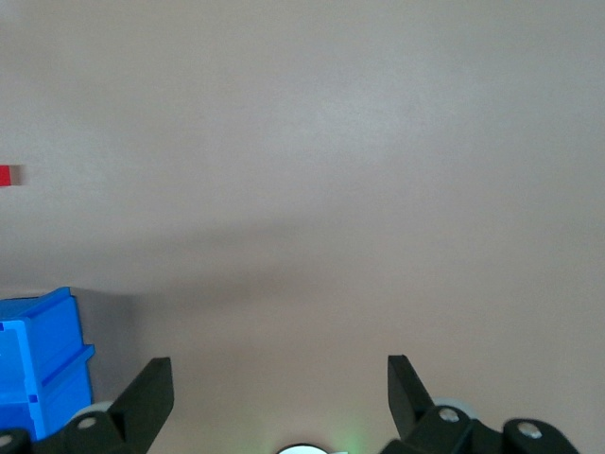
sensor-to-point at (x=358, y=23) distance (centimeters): 59.2
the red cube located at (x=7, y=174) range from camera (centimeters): 63.2
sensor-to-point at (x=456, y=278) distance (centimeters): 66.8
